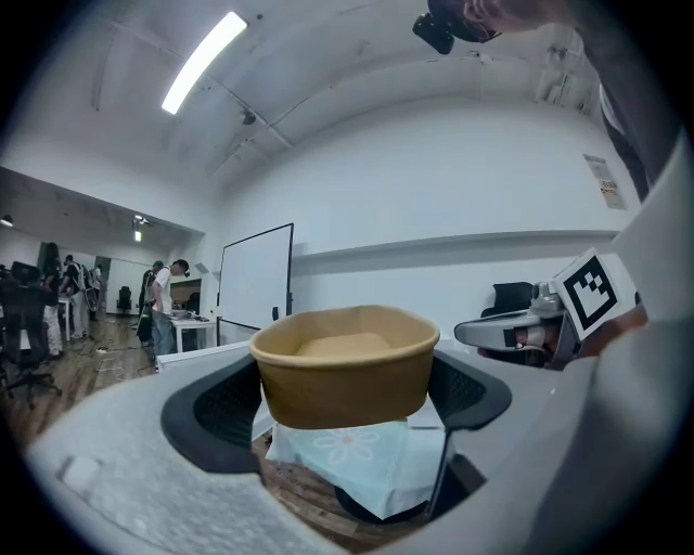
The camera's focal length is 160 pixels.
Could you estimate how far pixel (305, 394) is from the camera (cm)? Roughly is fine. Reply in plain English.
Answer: Its depth is about 6 cm.
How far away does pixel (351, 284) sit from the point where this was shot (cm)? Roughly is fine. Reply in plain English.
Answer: About 137 cm from the camera.
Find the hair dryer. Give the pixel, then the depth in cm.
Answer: I can't find the hair dryer in this picture.
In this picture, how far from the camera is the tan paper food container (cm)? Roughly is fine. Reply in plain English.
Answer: I'd estimate 6 cm.
